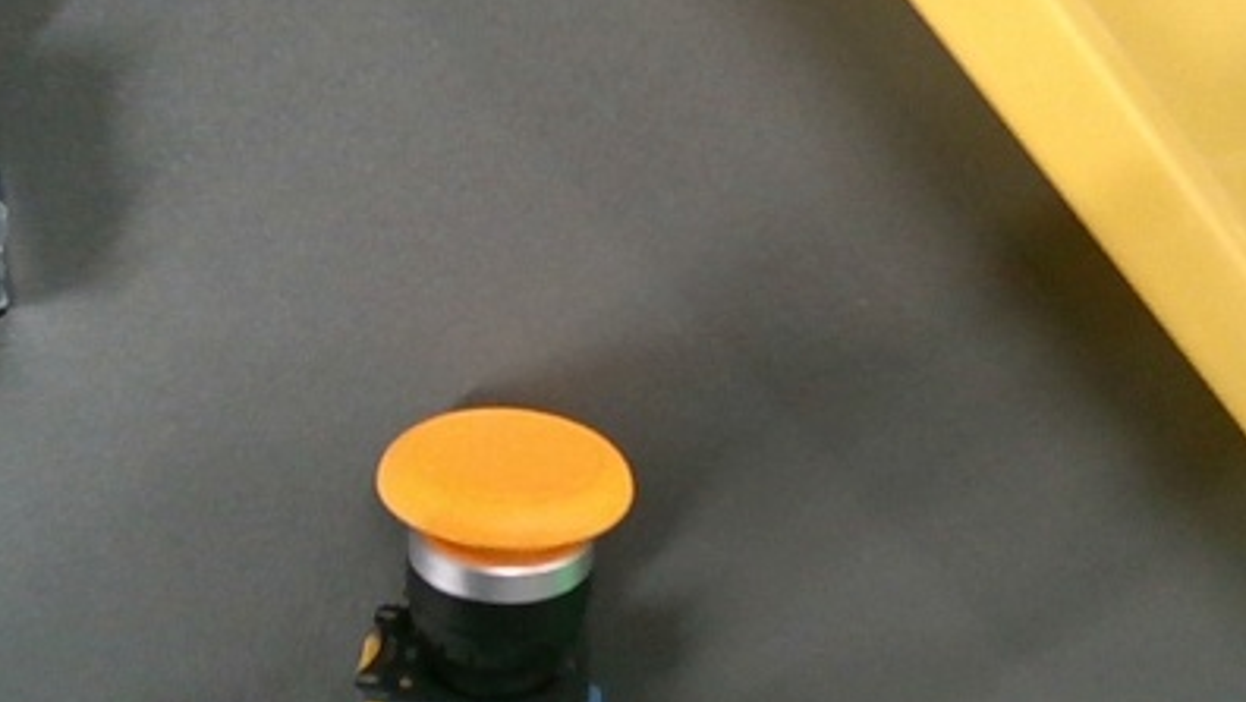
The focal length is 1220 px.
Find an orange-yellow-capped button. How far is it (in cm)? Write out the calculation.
Position in the image: (505, 483)
Edge pixels: (379, 484), (630, 484)
Span in pixels = 630 - 379 = 251 px
Actual span ~ 3.8 cm
Distance from the camera = focal length * actual span / span in pixels = 1220 * 3.8 / 251 = 18.5 cm
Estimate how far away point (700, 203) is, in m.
0.20
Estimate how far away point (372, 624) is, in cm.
21.7
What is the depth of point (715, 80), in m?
0.19
